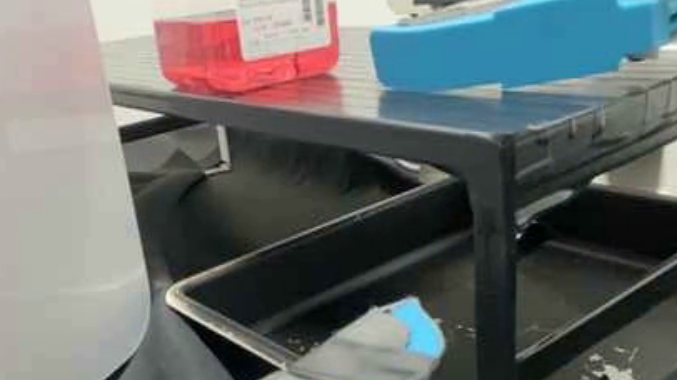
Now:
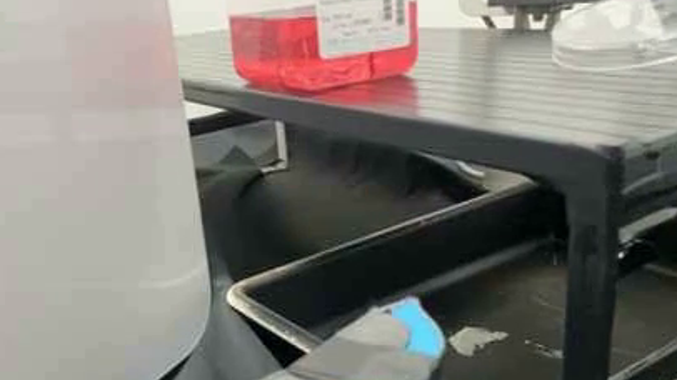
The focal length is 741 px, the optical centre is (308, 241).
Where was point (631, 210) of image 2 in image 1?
[526, 193]
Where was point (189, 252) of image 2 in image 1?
[125, 255]
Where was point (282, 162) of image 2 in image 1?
[225, 164]
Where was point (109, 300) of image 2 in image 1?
[44, 306]
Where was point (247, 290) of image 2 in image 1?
[185, 290]
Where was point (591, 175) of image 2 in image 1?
[487, 162]
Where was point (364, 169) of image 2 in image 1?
[305, 167]
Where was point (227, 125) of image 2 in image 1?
[166, 129]
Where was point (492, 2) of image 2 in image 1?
[418, 0]
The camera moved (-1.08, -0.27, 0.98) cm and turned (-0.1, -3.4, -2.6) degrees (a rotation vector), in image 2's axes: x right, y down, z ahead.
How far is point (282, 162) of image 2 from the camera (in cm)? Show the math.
Same point in image 1: (225, 164)
Lens distortion: small
Without the rotation = (225, 164) rotated by (0.1, 3.4, 2.6) degrees = (273, 160)
Shift in x = 273 - 282 = -9 px, too small to triangulate
Depth by eye ≈ 82.3 cm
